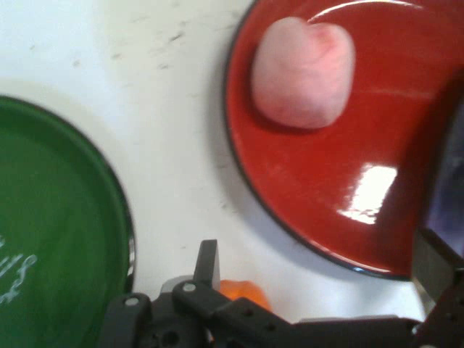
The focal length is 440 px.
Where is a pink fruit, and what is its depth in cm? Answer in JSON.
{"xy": [303, 70], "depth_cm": 26.2}
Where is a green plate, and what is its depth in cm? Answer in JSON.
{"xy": [51, 232], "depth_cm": 29.8}
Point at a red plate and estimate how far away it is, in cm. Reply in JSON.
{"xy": [304, 188], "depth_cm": 31.1}
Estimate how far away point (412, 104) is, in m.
0.33
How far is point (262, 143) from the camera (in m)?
0.31
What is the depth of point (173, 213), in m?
0.31
